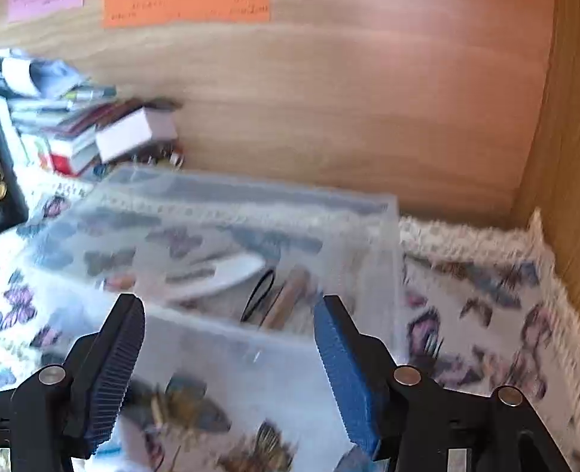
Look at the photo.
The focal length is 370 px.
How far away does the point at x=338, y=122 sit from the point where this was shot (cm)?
~39 centimeters.
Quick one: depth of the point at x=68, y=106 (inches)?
~12 inches.
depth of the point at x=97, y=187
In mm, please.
~290 millimeters.
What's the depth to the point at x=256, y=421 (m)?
~0.21 meters.
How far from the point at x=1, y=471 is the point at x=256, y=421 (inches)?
~7 inches.
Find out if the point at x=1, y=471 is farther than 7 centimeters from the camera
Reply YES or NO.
YES.
